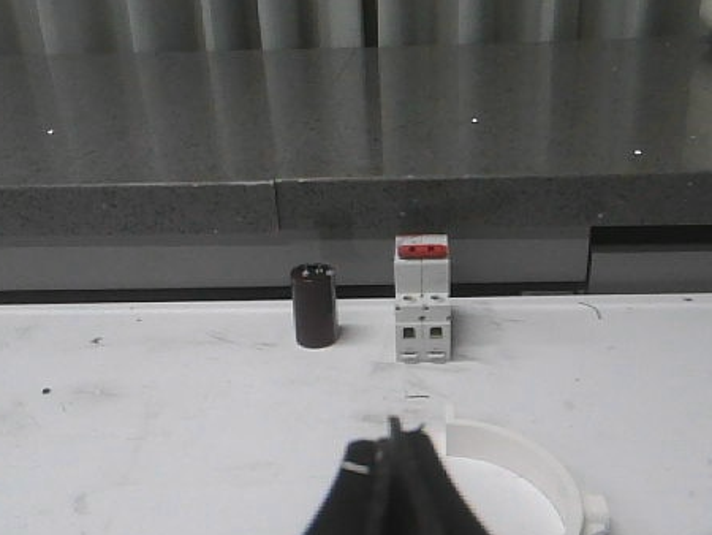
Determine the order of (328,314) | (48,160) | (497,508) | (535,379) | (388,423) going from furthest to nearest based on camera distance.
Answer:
1. (48,160)
2. (328,314)
3. (535,379)
4. (388,423)
5. (497,508)

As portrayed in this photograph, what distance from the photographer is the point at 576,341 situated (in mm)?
517

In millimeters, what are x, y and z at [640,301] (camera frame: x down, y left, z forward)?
(25, -207, 563)

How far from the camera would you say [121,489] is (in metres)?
0.405

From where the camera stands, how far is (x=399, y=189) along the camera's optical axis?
55.4 cm

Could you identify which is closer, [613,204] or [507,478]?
[507,478]

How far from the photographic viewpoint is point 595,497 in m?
0.358

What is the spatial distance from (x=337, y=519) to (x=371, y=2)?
112.0 cm

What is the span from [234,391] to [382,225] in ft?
0.541

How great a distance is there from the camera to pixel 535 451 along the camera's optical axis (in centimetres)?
38.4

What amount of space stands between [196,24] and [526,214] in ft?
2.580

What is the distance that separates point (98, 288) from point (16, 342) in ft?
0.258

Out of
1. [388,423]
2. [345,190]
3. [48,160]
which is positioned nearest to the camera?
[388,423]

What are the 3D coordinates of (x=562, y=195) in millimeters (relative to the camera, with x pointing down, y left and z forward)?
(-50, -145, 544)

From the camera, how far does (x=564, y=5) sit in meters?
1.102

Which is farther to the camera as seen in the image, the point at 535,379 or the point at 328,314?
the point at 328,314

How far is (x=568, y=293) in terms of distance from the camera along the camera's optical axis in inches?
23.09

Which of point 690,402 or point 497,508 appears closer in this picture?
point 497,508

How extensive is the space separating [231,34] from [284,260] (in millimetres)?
672

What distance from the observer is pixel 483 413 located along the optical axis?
17.67 inches

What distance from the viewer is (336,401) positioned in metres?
0.469

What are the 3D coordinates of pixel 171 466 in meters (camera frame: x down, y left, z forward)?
(0.107, 0.099, 0.421)

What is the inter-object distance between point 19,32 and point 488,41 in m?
0.706
